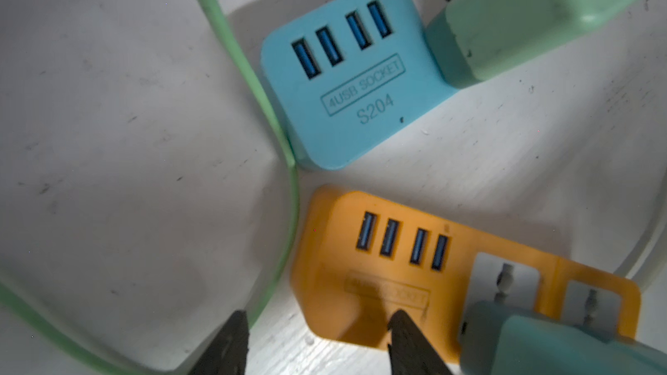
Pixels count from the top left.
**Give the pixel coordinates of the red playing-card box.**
no red playing-card box visible

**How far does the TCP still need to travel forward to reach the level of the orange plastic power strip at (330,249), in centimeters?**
1.1 cm

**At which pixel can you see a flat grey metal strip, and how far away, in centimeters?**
can't see any flat grey metal strip

